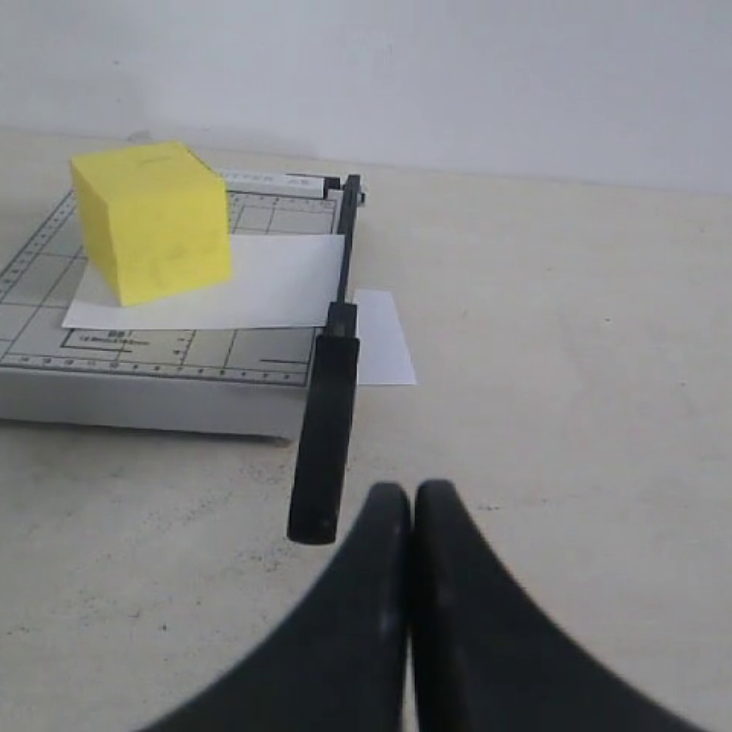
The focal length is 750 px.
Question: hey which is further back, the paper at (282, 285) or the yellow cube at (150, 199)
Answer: paper

